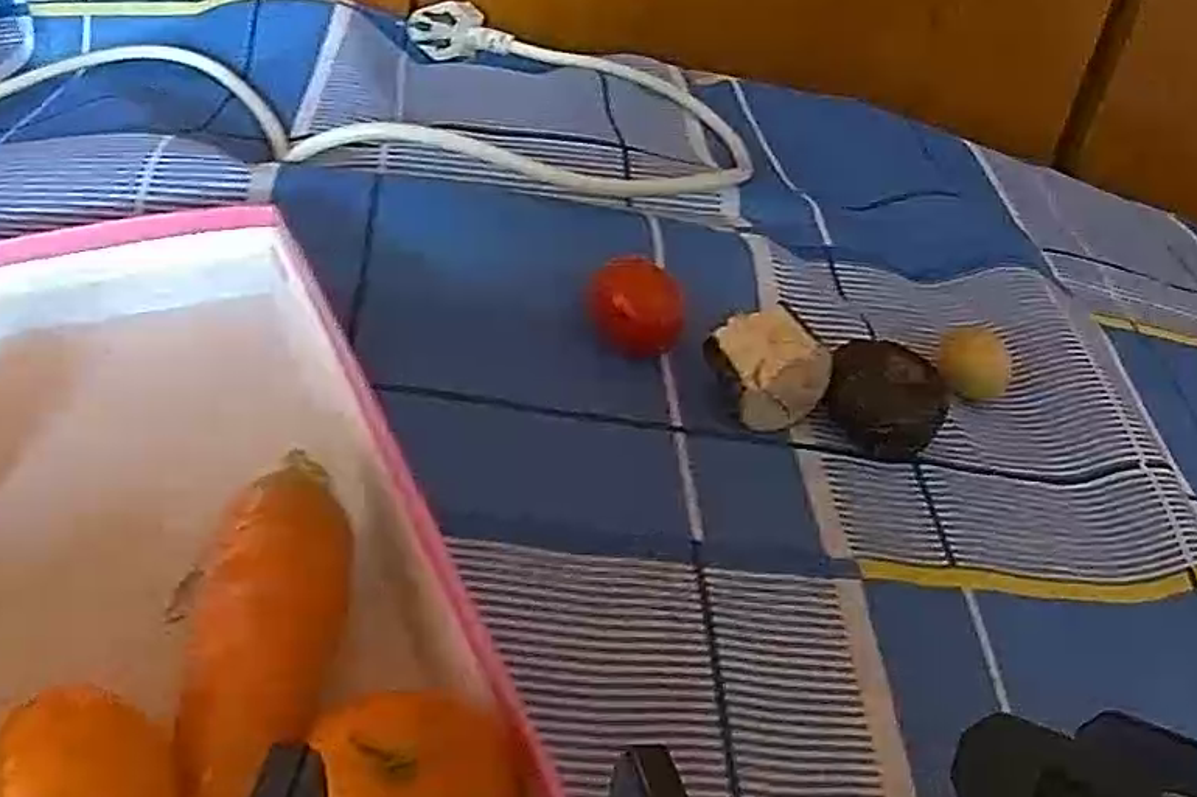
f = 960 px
[request] To pan the camera from the carrot toward the dark round fruit at 888,400, which way should it not turn, right or left?
[reply] Left
[request] If the rule is 'grab the small yellow fruit at 973,361 unless it is farther from the camera than the carrot', should the small yellow fruit at 973,361 be grabbed?
[reply] No
[request] In a Ken Burns effect going from the dark round fruit at 888,400 to the red tomato at 636,306, does the view drift right or left?
[reply] Left
[request] With the photo rotated by two full turns, is the carrot to the right or left of the small yellow fruit at 973,361?
[reply] Left
[request] Which direction, right or left, is a sideways-moving arm going if it passes over the small yellow fruit at 973,361 before the beige chunk?
[reply] Left
[request] Printing this photo line by line beginning at the top, would the carrot start printing earlier than the red tomato at 636,306?
[reply] No
